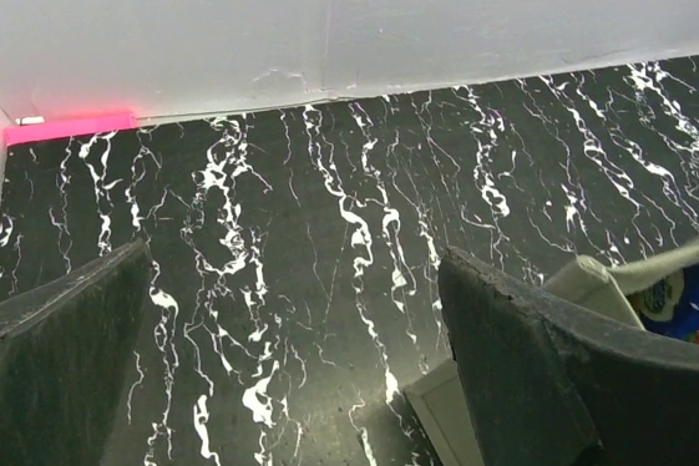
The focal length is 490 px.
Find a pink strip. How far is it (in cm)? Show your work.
Position in the image: (70, 126)
Edge pixels: (3, 136), (136, 120)
Size in pixels = √((136 - 3)² + (136 - 120)²) = 134 px
Real size ≈ 16.2 cm
Distance from the camera = focal length · real size / size in pixels = 490 · 16.2 / 134 = 59.2 cm
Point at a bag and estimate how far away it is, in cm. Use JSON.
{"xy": [599, 280], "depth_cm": 19.8}
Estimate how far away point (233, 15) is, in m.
0.537
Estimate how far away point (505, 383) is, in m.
0.100
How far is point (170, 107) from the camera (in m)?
0.625
